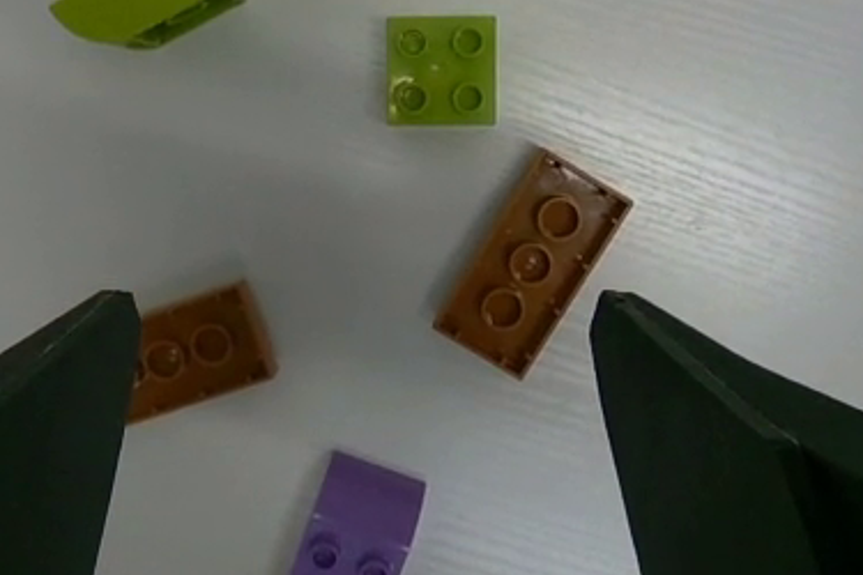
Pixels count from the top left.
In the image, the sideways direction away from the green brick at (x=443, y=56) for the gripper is left.
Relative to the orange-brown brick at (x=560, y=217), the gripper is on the left.
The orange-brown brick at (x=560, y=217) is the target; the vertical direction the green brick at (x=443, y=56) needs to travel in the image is down.
